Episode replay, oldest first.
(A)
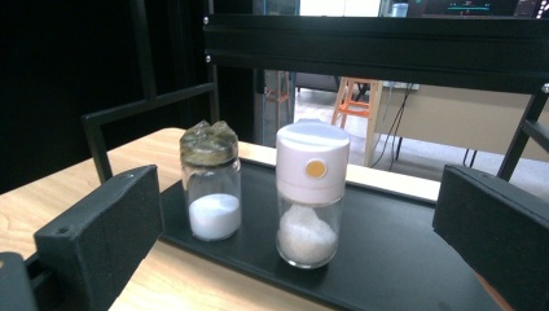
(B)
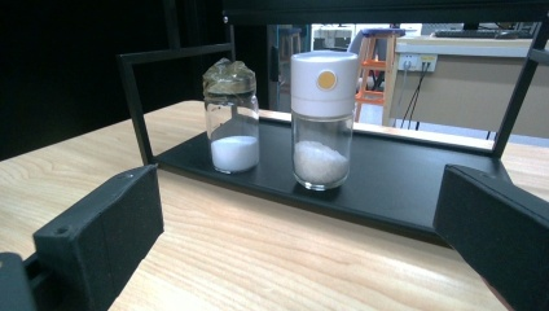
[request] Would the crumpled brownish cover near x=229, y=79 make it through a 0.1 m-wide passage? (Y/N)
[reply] Y
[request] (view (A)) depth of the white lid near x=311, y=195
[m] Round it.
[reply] 0.22 m
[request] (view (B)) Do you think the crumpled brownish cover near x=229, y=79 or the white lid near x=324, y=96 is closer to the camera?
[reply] the white lid
